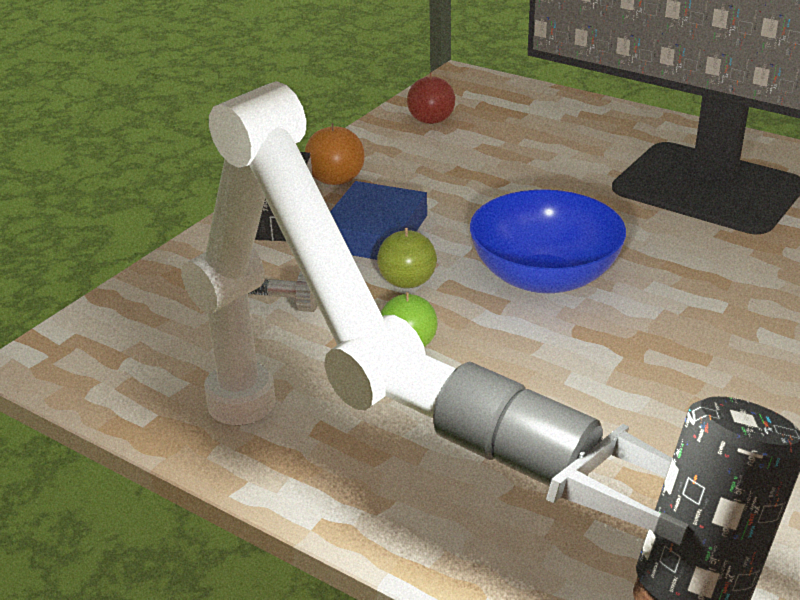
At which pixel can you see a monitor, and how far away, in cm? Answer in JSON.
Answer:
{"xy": [703, 62], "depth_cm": 136.8}

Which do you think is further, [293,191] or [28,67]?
[28,67]

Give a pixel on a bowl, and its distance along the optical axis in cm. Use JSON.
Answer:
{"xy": [547, 239], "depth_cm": 133.6}

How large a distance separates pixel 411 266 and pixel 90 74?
273.0 centimetres

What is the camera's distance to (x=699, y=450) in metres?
0.670

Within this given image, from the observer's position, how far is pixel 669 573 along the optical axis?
692 millimetres

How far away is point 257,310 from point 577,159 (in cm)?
54.7

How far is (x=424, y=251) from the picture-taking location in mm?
1244

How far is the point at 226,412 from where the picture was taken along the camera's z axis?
42.21 inches

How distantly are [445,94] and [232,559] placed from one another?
34.45 inches

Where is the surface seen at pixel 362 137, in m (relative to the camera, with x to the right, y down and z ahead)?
(-0.056, -0.242, 1.611)

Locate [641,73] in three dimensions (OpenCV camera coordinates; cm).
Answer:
(31.8, -29.9, 142.6)

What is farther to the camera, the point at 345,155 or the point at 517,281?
the point at 345,155

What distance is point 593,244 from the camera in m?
1.307

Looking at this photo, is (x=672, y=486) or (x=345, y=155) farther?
(x=345, y=155)

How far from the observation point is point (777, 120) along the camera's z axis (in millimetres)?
3220

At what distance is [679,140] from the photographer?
157.5cm

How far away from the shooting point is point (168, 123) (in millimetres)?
3316

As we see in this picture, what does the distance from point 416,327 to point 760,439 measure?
0.528 m
